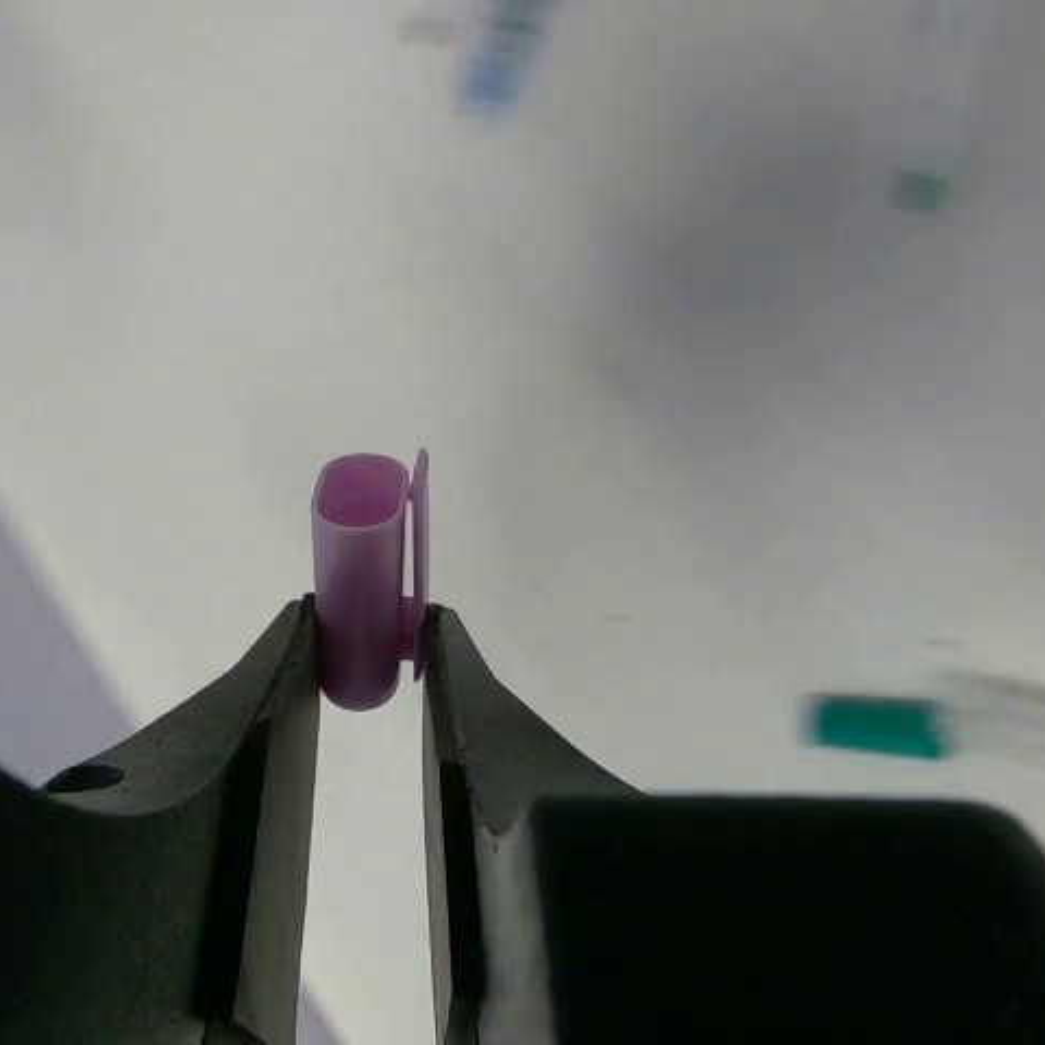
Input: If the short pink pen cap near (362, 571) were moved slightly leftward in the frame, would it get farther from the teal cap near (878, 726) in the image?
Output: yes
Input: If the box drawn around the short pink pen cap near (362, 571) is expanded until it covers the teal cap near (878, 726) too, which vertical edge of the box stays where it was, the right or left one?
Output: left
